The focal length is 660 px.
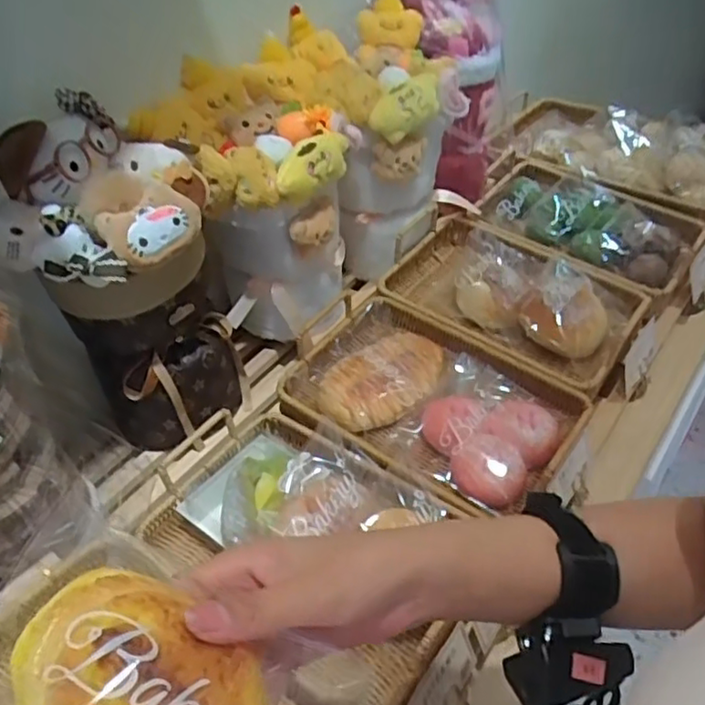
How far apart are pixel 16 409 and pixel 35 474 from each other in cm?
7.2

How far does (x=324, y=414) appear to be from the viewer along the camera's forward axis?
0.70m

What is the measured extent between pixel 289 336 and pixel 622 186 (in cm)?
57.3

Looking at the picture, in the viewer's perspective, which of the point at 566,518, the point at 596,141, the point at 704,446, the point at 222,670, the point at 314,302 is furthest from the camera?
the point at 704,446

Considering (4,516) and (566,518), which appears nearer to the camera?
(566,518)

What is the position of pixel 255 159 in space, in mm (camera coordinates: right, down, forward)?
(-98, -196, 681)

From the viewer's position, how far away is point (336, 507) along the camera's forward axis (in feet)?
1.84

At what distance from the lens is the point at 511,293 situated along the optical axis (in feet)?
2.67

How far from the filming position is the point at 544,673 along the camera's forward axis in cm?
32.7

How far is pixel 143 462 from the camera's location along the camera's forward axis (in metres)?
0.71

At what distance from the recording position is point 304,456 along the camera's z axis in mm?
620

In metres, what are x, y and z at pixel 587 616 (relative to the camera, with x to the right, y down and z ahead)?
(0.127, 0.143, 0.348)

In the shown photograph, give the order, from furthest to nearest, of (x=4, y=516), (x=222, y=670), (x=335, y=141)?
(x=335, y=141), (x=4, y=516), (x=222, y=670)

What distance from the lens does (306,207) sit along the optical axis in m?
0.73

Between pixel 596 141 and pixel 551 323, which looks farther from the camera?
pixel 596 141

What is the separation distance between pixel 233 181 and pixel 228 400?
0.792ft

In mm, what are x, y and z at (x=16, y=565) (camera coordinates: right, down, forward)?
(-281, 179, 547)

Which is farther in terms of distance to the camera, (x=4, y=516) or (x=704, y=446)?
(x=704, y=446)

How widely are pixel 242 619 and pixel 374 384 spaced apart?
1.591 ft

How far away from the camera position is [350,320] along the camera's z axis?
782mm

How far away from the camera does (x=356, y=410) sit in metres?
0.70

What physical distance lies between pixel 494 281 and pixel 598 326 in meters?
0.14

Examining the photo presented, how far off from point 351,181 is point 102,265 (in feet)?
1.17
